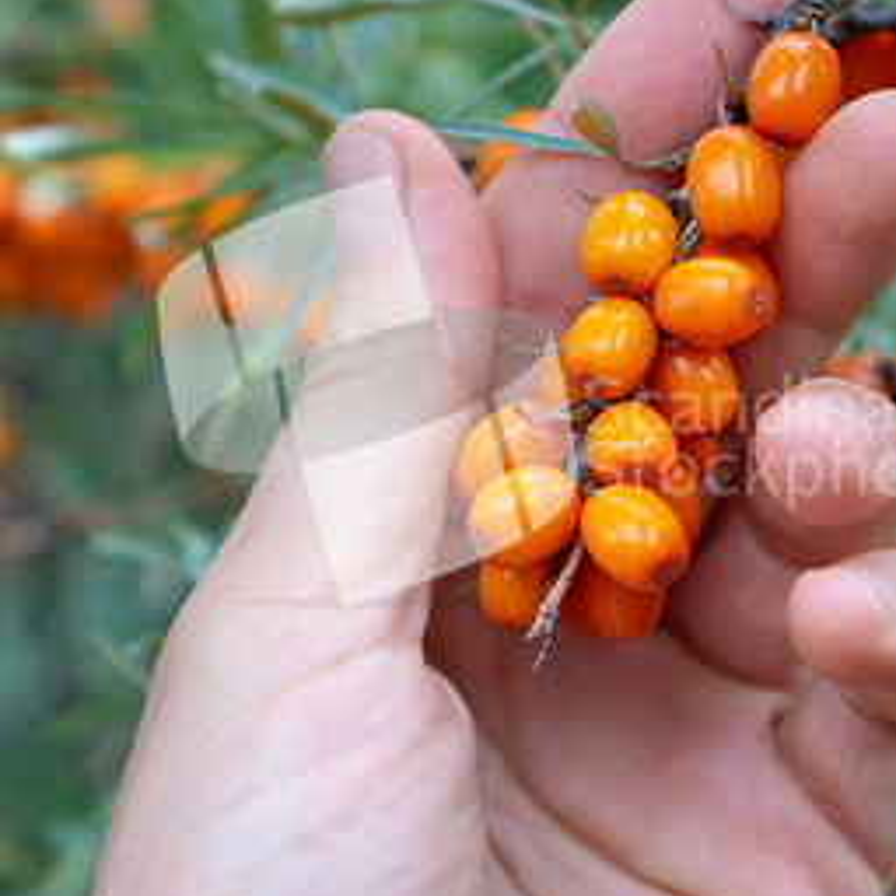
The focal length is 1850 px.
What's the end-to-end length of the cluster of berries at (638,369), in meters? No need to be exact. Digits only.
=> 0.07
